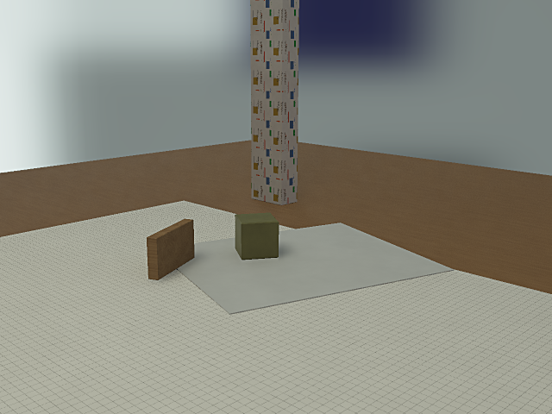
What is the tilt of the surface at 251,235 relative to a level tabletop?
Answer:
90 degrees
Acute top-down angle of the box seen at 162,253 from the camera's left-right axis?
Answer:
70 degrees
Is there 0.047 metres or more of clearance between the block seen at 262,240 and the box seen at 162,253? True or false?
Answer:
true
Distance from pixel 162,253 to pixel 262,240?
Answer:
0.162 metres
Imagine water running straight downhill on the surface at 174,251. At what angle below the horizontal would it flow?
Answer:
90 degrees
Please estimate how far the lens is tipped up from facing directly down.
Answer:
77 degrees
